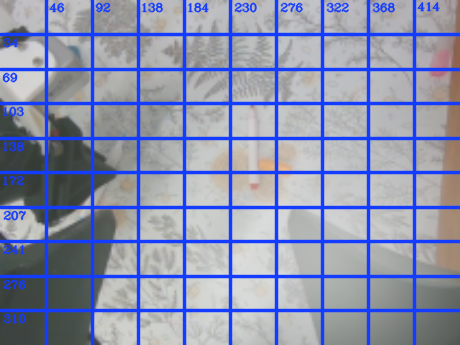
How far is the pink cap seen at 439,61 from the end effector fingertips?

Around 11.1 inches.

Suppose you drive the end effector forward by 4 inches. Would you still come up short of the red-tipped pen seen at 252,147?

Yes.

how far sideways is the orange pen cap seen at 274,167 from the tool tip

2.8 inches to the right.

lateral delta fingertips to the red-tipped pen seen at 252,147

2.0 inches to the right.

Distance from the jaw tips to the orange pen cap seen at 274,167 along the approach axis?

Around 4.7 inches.

